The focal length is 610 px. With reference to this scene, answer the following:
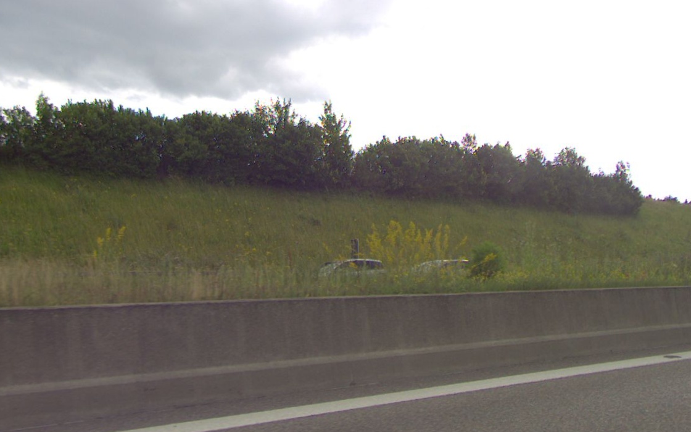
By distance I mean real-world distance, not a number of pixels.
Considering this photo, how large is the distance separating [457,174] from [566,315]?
5324 cm

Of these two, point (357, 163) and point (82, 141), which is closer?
point (82, 141)

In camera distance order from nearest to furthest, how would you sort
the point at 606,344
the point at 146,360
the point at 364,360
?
the point at 146,360 < the point at 364,360 < the point at 606,344

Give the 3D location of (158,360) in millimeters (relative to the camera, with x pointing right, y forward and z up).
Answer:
(-1711, 5334, -1269)

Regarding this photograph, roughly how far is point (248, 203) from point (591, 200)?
46906mm

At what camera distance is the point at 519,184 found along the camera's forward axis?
6788 centimetres

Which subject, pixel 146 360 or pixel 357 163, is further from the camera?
pixel 357 163

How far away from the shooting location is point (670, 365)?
8536mm

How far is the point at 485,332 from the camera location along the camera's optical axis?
820 centimetres

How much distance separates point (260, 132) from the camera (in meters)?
48.4

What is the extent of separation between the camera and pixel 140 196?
3866cm

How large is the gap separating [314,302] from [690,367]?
5206 mm

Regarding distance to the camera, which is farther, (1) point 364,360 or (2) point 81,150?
(2) point 81,150

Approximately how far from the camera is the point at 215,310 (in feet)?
18.9

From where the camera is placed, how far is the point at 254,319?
6058 millimetres

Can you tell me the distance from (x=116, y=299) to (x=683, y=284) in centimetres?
1002

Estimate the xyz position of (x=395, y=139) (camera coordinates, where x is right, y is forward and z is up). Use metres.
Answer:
(4.51, 59.24, 6.94)

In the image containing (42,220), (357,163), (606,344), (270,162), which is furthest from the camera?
(357,163)

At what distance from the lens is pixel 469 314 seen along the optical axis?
26.4 feet

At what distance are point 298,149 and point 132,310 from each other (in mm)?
43577

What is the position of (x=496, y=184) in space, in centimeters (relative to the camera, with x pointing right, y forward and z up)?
(1506, 6495, 298)

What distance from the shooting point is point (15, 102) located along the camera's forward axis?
3693 centimetres

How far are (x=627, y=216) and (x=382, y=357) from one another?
250 ft
